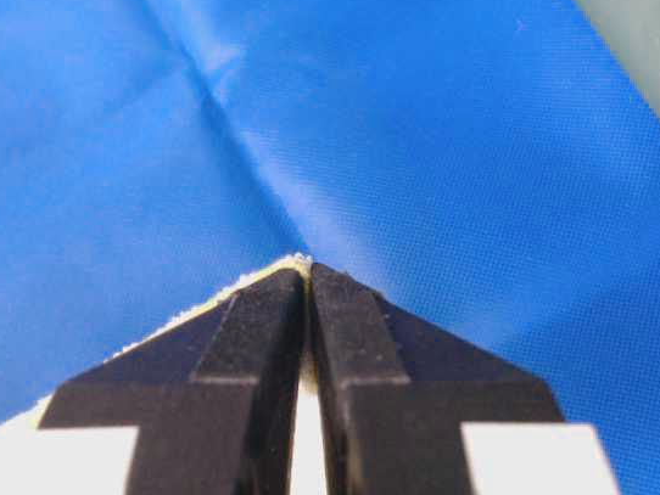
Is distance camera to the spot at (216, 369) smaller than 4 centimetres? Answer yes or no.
no
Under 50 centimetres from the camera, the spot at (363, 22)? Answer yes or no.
yes
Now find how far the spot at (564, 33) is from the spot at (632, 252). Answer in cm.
8.4
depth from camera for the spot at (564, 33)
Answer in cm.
28.6
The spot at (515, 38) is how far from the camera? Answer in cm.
28.7
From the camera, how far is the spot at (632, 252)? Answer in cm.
25.8
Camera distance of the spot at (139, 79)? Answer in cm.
29.4
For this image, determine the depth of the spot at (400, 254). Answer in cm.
26.3
